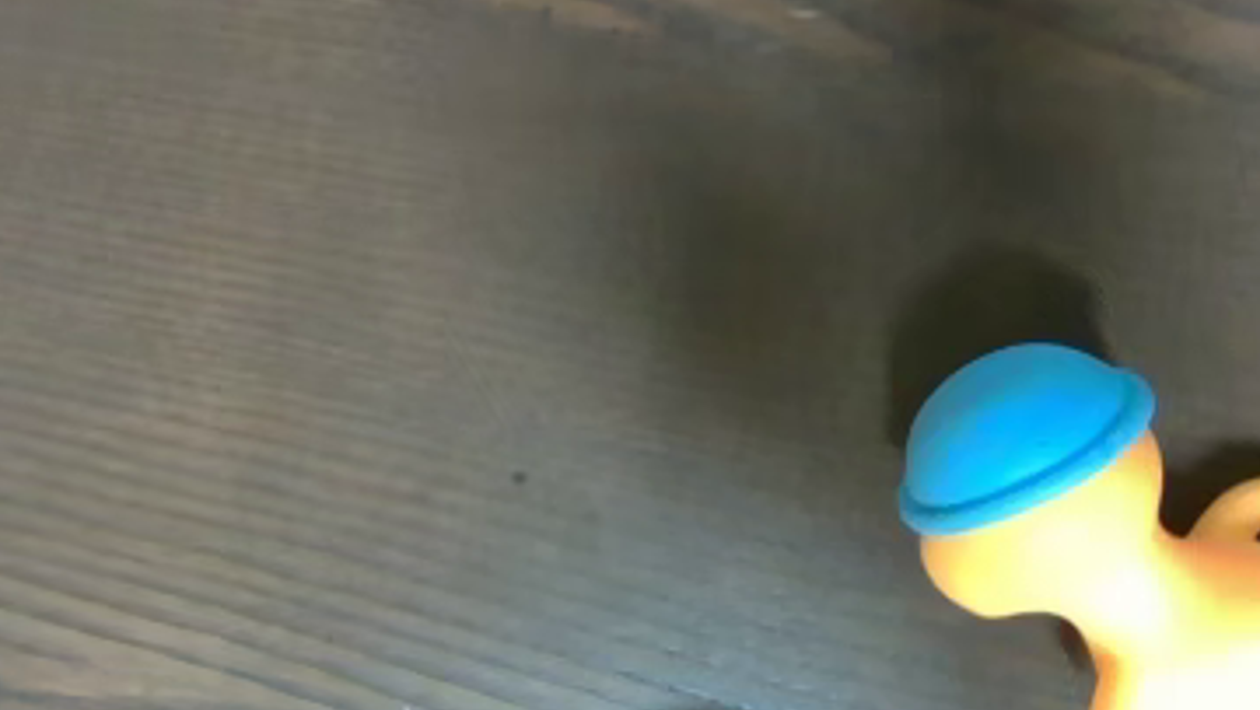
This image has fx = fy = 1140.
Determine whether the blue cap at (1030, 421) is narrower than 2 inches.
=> Yes
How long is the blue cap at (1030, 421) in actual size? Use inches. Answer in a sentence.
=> The estimate for the length of the blue cap at (1030, 421) is 1.9 inches.
